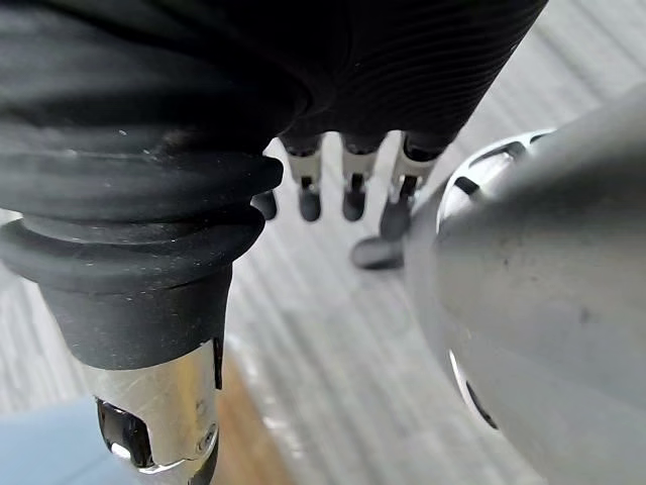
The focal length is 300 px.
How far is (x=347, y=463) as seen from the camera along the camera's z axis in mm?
599

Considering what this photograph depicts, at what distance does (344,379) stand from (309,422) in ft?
0.404

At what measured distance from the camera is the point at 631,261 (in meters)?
0.108

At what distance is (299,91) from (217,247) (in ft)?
0.119

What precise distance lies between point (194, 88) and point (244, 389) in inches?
28.13

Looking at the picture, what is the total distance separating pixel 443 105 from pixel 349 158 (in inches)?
2.40

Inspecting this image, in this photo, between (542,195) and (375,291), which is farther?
(375,291)

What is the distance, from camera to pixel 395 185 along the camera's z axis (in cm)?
16.6

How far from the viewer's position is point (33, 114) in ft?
0.140

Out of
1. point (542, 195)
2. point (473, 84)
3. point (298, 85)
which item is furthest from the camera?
point (542, 195)

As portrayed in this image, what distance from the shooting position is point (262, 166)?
0.067m

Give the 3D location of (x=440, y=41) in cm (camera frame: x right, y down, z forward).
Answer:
(2.9, -4.9, 7.0)

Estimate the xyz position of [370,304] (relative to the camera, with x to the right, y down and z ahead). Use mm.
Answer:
(104, 94, 576)

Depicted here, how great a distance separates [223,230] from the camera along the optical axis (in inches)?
2.55

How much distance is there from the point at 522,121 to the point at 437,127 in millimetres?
538

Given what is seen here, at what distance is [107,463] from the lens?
0.448m

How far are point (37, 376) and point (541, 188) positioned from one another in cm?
125.7

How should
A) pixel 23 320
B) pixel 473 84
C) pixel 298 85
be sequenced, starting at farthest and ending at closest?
pixel 23 320, pixel 473 84, pixel 298 85

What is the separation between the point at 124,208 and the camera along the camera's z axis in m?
0.051

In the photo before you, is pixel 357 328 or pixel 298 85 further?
pixel 357 328

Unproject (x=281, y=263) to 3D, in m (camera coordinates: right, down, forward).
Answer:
(-0.071, 0.017, 0.634)

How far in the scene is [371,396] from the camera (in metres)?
0.579

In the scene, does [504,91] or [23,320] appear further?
[23,320]
